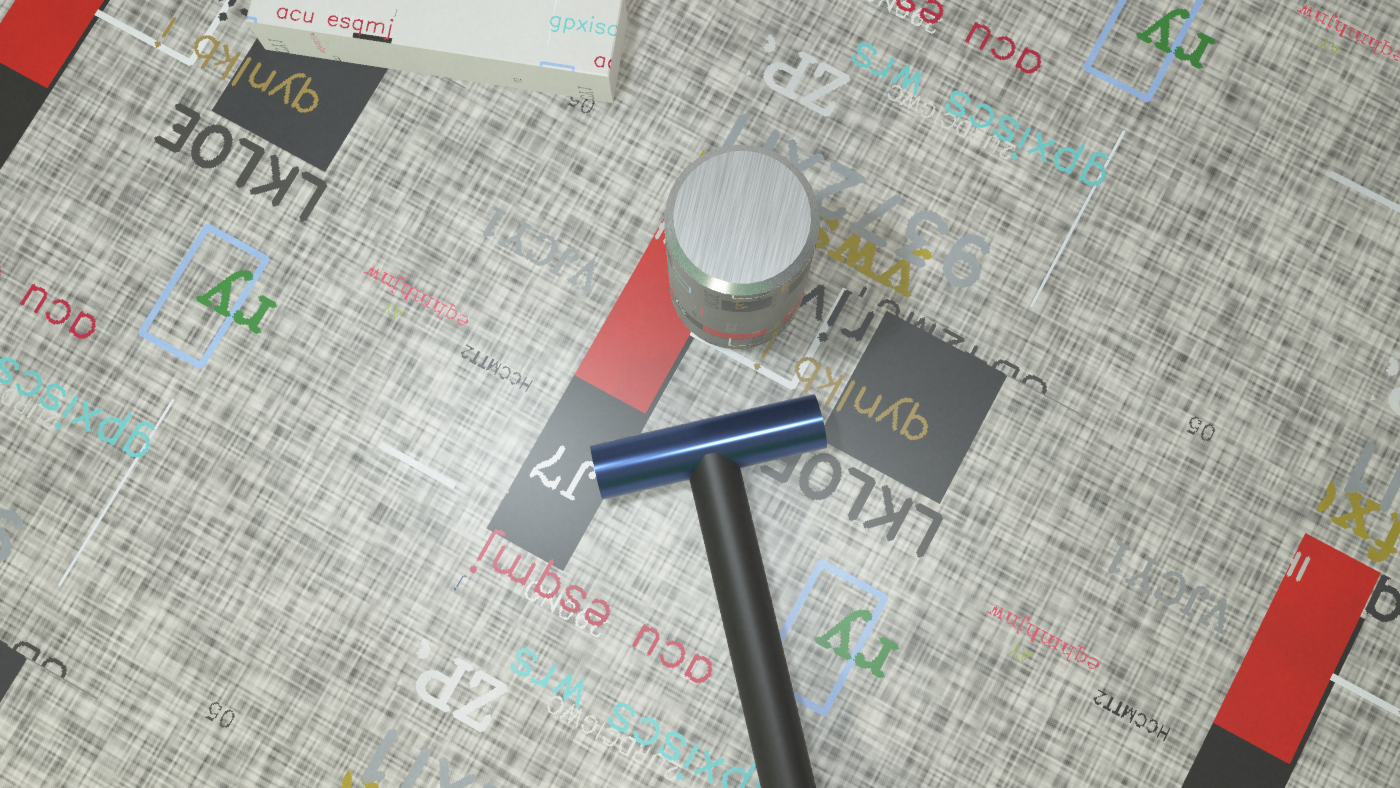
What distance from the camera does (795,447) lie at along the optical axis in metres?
0.778

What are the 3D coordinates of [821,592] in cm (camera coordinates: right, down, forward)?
(5.8, 9.5, 78.7)

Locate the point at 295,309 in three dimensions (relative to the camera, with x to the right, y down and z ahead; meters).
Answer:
(-0.200, -0.042, 0.812)

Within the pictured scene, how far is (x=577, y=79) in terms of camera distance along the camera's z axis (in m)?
0.804

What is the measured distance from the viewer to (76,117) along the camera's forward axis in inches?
32.65

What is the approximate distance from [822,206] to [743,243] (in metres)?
0.139

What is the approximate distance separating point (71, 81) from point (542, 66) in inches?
9.66

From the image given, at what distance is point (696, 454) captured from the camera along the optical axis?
2.535ft

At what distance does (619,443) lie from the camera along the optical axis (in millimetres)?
777

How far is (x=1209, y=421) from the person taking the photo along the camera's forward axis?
0.801 meters

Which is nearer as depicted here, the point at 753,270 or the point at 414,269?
the point at 753,270

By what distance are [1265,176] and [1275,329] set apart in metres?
0.078

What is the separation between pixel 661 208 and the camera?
82.0 cm

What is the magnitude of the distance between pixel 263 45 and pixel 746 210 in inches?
11.51

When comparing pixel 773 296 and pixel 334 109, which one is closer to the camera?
pixel 773 296

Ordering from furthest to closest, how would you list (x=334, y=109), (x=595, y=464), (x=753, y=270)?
(x=334, y=109), (x=595, y=464), (x=753, y=270)

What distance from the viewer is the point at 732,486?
77.2 cm
